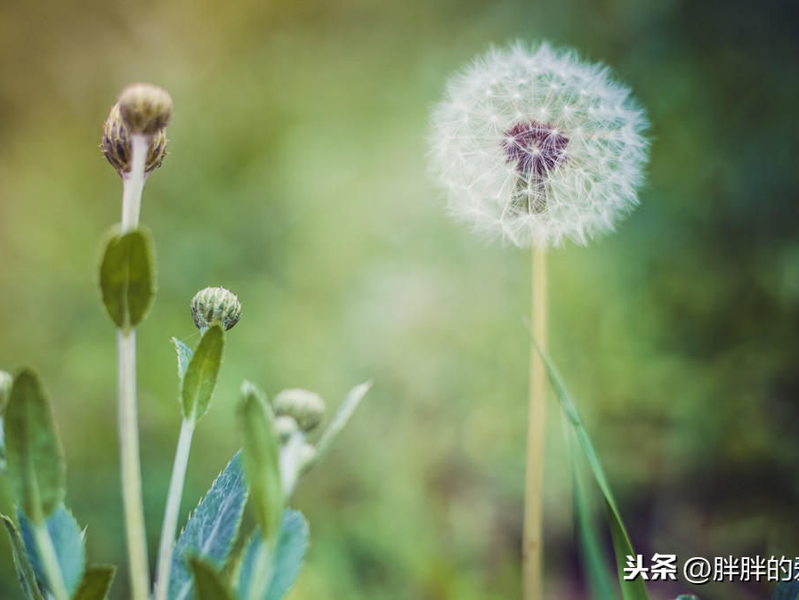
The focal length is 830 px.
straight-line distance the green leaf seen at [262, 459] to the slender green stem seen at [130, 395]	0.033 m.
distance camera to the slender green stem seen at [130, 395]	0.176 m.
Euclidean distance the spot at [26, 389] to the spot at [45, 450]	0.013 m.
